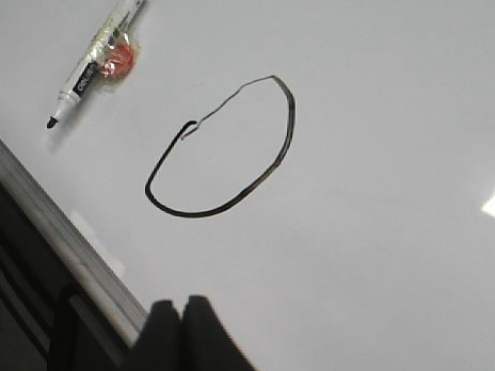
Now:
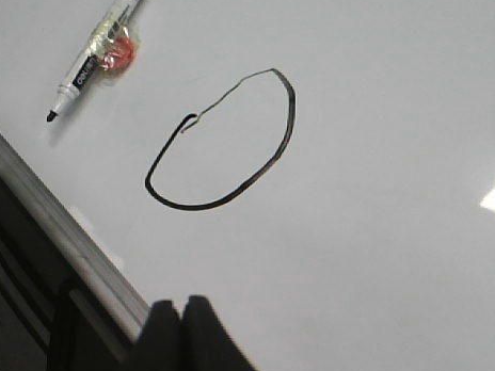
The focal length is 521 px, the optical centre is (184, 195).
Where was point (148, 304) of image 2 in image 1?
[147, 310]
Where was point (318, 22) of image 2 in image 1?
[318, 30]
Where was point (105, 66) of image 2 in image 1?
[105, 73]
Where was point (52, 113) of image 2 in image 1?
[53, 119]
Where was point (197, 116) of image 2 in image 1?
[197, 123]
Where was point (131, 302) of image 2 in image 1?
[131, 309]
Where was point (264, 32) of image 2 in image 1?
[264, 39]
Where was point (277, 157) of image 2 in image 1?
[277, 164]
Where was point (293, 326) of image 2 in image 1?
[293, 334]
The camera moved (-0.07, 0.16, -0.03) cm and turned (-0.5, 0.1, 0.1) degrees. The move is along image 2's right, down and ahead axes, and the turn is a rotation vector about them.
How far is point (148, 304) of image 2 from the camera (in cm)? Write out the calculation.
Match in image 1: (147, 310)
Lens distortion: small
Corrected for the turn = (147, 310) rotated by (0.5, -0.1, -0.1) degrees = (146, 305)
Shift in x = 146 - 148 = -2 px, too small to triangulate
Depth by eye ≈ 30.3 cm
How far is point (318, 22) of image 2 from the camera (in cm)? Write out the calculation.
Match in image 1: (318, 30)
Lens distortion: small
Corrected for the turn = (318, 30) rotated by (0.5, -0.1, -0.1) degrees = (317, 25)
Shift in y = 25 - 22 = 3 px, too small to triangulate
Depth by eye ≈ 33.9 cm
